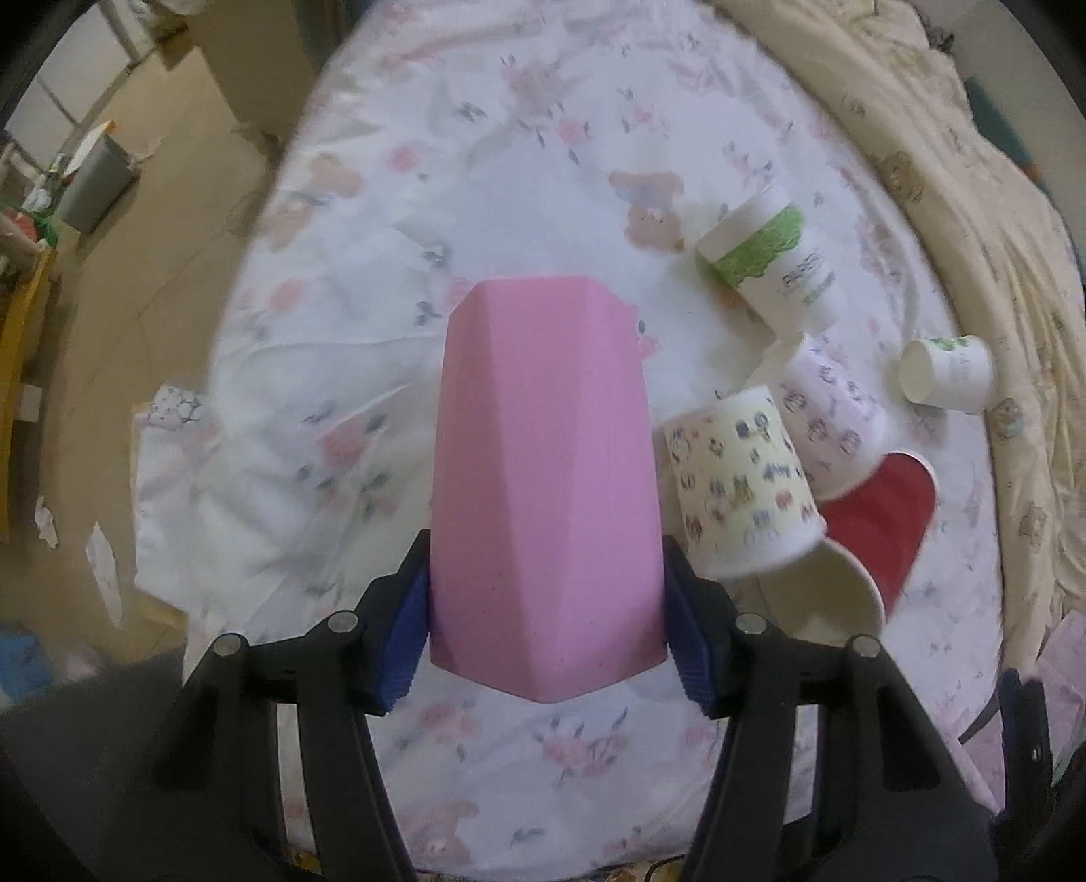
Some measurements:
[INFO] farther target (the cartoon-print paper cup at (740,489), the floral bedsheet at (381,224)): The floral bedsheet
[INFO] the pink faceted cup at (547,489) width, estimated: 0.054 m
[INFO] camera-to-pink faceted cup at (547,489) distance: 0.086 m
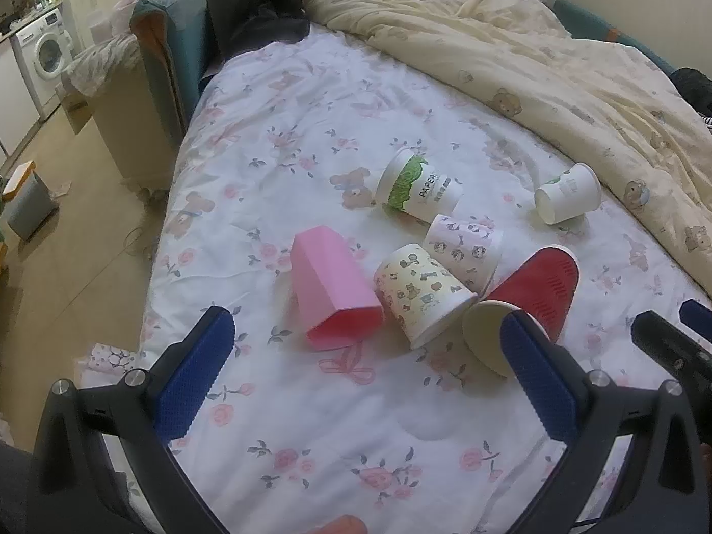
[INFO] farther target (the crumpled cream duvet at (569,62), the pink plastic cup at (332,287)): The crumpled cream duvet
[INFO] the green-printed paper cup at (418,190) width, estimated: 0.083 m
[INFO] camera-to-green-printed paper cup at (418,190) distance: 0.322 m
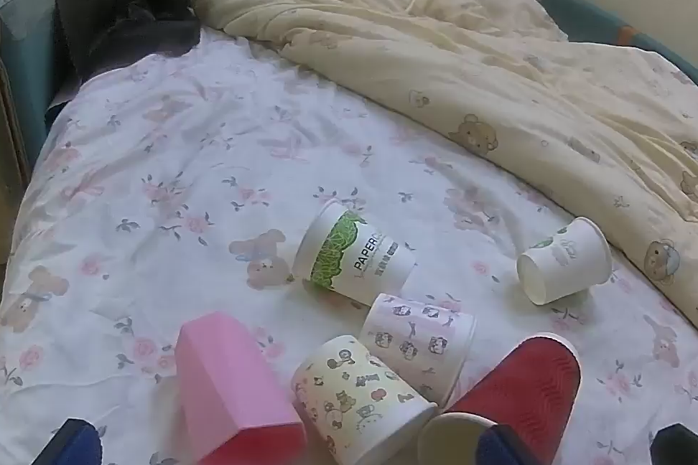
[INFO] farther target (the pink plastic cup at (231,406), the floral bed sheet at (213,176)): The floral bed sheet
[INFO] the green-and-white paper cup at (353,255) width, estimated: 0.059 m
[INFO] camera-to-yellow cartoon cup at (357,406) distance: 0.237 m
